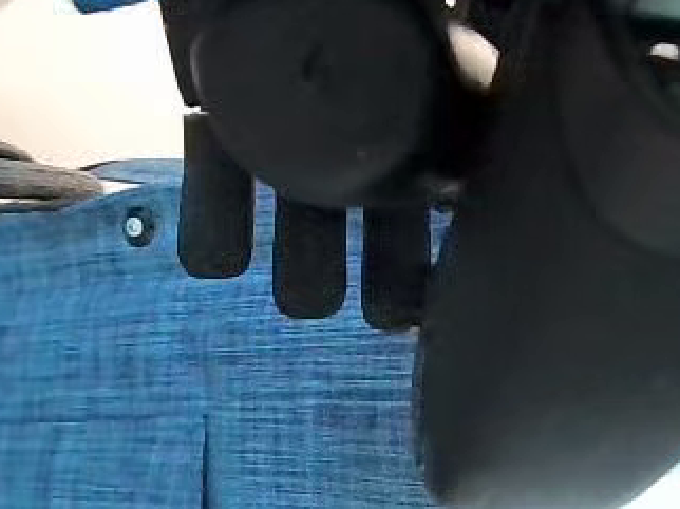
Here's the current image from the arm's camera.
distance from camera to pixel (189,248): 15 centimetres
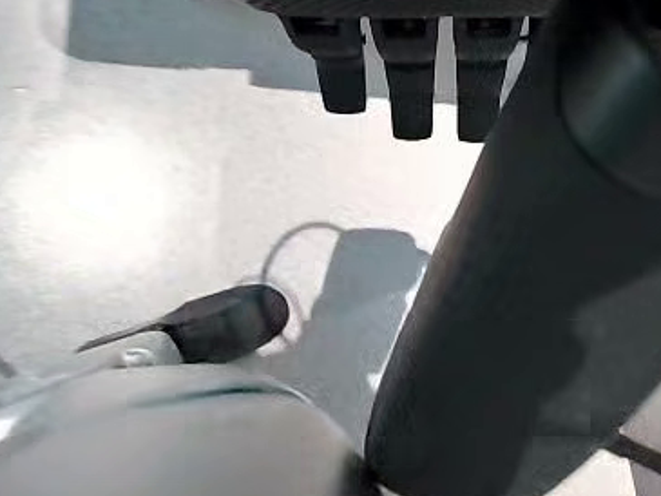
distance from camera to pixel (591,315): 6 centimetres
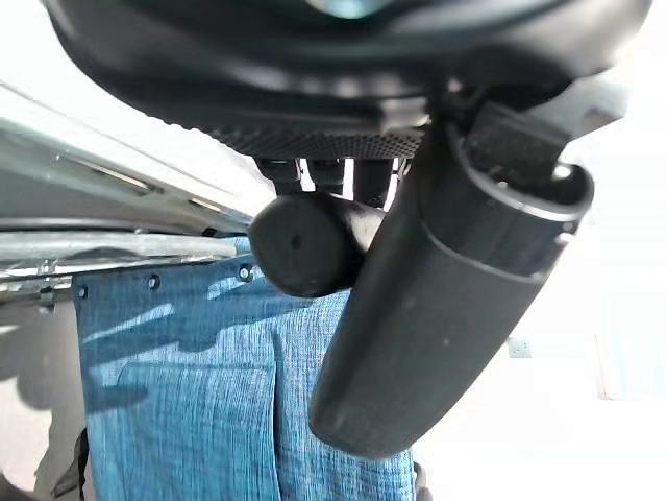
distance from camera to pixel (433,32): 4 centimetres
